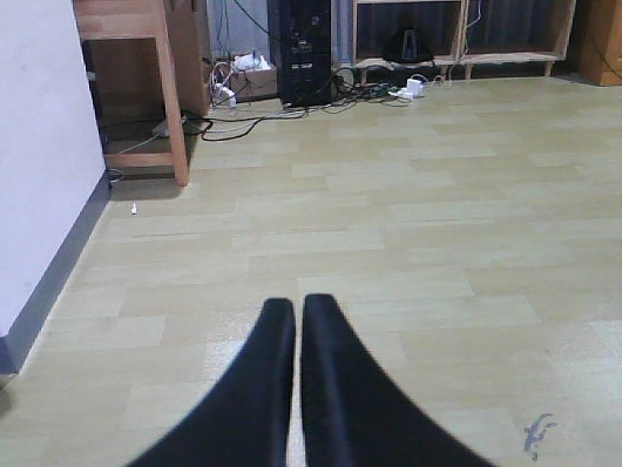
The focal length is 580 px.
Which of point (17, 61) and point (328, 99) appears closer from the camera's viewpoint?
point (17, 61)

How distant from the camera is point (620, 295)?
5.206ft

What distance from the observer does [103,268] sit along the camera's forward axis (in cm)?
173.0

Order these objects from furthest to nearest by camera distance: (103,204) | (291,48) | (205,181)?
(291,48), (205,181), (103,204)

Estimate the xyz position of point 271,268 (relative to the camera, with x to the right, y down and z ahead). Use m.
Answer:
(-0.115, 0.102, 1.718)

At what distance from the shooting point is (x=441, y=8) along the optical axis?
3.291 metres

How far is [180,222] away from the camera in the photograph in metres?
1.950

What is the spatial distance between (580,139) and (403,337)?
1.533 metres

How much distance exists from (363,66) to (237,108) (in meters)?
0.768

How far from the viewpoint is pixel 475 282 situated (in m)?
1.644

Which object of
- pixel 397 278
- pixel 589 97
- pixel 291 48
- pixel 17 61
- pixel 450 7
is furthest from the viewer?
pixel 450 7

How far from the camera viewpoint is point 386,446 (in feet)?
0.230

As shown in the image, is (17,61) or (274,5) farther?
(274,5)

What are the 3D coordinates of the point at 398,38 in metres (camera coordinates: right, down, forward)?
(0.481, -1.074, 3.140)

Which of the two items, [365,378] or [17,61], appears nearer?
[365,378]

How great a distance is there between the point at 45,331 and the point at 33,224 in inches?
10.76

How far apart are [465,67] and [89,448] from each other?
2.772 m

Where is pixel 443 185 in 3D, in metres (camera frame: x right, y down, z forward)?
(0.486, -0.175, 2.140)

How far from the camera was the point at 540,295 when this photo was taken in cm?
159.3

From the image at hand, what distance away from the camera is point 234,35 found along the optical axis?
3.366 meters

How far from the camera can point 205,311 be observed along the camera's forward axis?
5.089 ft

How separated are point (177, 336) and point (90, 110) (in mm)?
889

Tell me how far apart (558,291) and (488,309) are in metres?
0.214
